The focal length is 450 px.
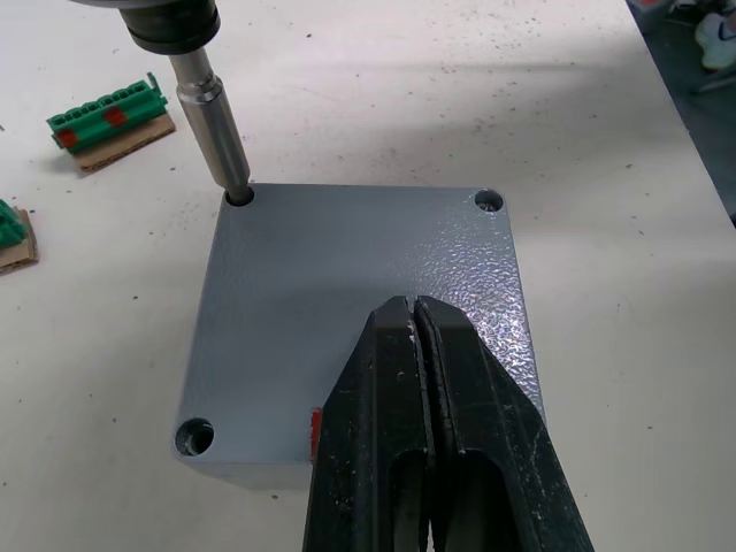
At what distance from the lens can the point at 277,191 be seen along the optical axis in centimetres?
11.7

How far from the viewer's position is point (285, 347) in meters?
0.10

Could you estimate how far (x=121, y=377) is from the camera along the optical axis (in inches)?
5.83

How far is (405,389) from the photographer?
0.07m

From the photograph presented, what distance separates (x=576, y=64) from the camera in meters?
0.24

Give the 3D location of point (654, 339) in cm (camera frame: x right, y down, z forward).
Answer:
(10.5, 2.4, 16.4)

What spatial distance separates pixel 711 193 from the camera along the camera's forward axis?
0.669 ft

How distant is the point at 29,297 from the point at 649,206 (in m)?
0.25

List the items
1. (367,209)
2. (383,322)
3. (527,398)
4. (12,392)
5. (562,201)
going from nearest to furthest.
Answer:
1. (527,398)
2. (383,322)
3. (367,209)
4. (12,392)
5. (562,201)

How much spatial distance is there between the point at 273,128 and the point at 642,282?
0.17m

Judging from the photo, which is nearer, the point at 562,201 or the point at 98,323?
the point at 98,323

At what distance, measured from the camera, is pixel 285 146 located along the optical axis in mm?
204

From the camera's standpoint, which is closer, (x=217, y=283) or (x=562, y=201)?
(x=217, y=283)

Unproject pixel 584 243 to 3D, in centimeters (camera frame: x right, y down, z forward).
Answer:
(8.8, -1.2, 18.4)

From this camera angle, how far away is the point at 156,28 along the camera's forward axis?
7.6cm

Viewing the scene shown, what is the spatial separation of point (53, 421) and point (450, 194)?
141 millimetres

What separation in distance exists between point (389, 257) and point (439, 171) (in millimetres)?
102
